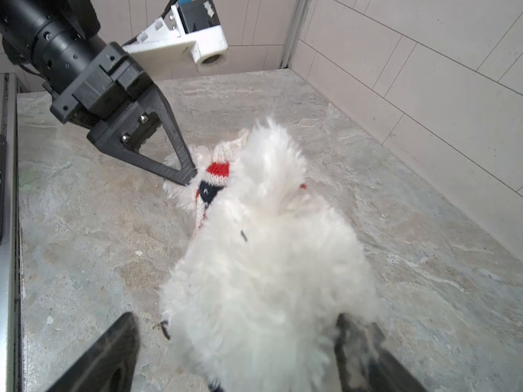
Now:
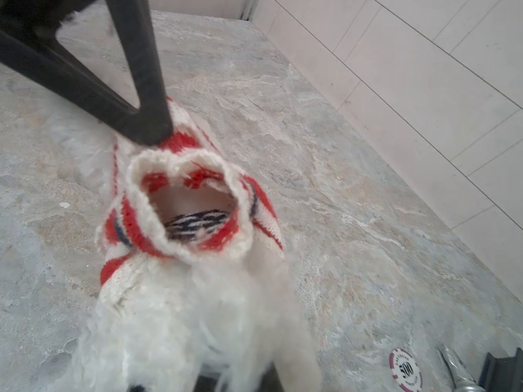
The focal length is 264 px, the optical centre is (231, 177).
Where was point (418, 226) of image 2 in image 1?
[483, 265]
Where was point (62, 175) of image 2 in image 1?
[136, 228]
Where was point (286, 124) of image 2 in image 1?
[326, 165]
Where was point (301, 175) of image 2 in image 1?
[342, 215]
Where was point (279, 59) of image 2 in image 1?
[318, 101]
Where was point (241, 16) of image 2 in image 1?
[281, 64]
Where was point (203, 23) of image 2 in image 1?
[245, 79]
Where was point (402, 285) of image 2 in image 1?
[461, 332]
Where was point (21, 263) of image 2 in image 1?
[110, 301]
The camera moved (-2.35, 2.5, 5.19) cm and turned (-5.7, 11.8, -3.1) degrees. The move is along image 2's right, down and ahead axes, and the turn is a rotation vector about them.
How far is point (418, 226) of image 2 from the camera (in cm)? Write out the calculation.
In image 1: (483, 265)
Lens distortion: small, but non-square pixels can throw off triangulation
Depth by eye ~ 46.9 cm
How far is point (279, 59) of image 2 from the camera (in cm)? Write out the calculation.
In image 1: (318, 101)
Lens distortion: small, but non-square pixels can throw off triangulation
Depth by eye ~ 67.8 cm
